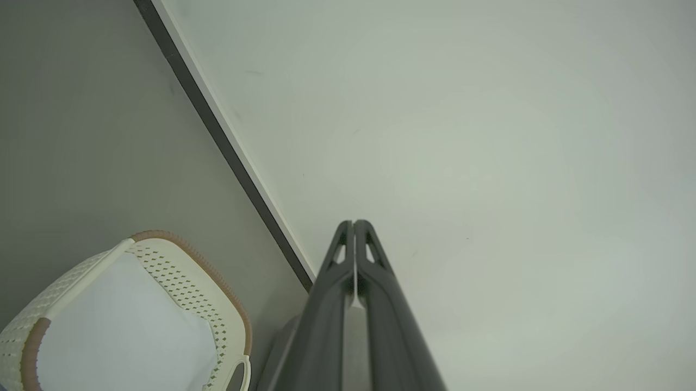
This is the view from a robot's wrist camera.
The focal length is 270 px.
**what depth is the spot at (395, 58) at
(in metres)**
Looks like 0.575 m.

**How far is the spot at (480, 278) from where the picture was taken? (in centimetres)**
87.3 cm, roughly.

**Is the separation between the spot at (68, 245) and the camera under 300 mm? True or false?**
false

